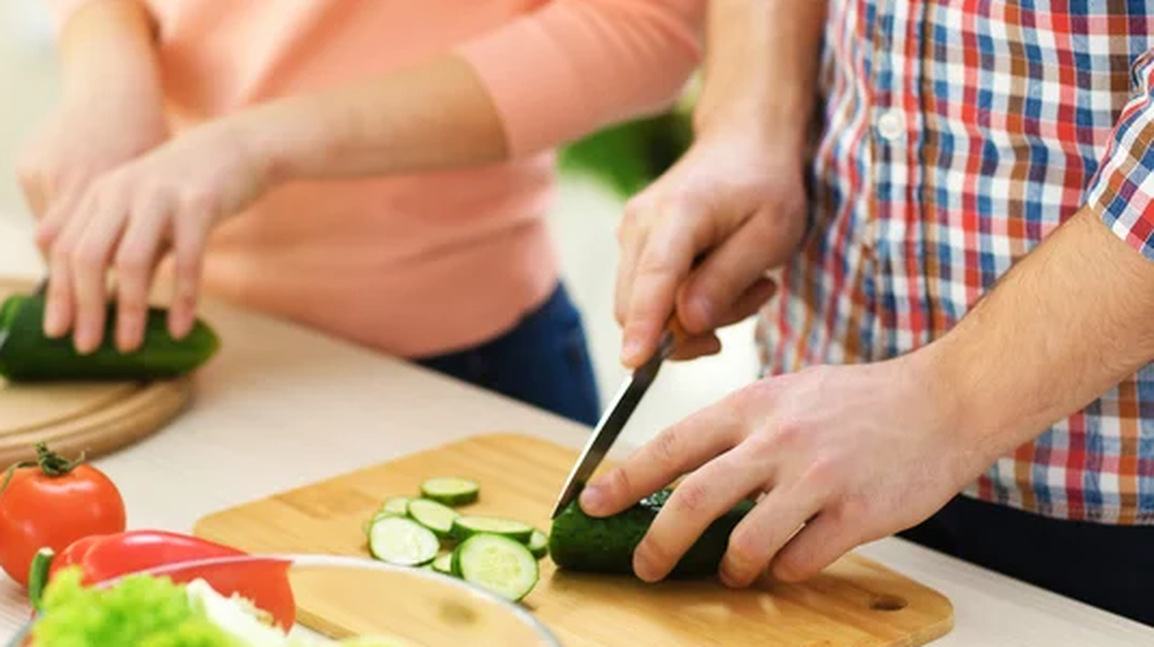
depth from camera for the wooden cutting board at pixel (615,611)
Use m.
about 1.363 m

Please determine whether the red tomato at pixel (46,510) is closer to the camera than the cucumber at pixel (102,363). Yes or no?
yes

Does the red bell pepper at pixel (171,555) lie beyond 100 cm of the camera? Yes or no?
yes

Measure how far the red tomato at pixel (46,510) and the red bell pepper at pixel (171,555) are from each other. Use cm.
about 10.6 cm

